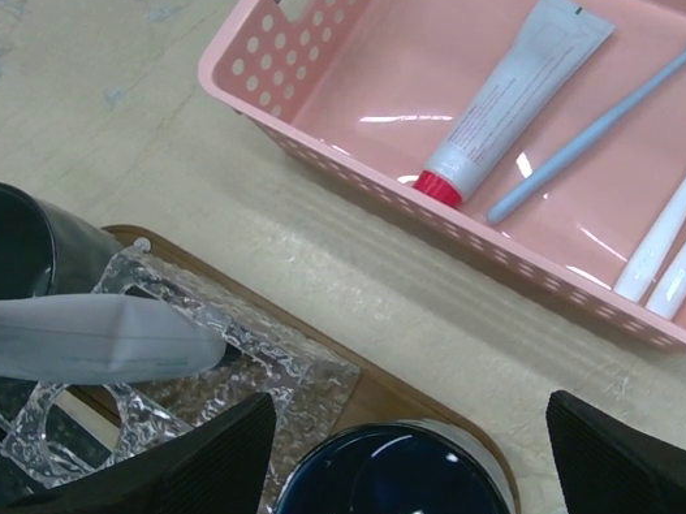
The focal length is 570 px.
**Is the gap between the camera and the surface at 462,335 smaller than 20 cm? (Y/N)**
N

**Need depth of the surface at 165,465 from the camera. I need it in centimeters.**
9.2

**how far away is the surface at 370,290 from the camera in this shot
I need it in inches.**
13.2

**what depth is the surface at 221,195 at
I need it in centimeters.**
37.7

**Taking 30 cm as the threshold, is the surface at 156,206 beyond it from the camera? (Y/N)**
Y

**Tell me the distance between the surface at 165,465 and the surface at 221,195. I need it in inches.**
11.8

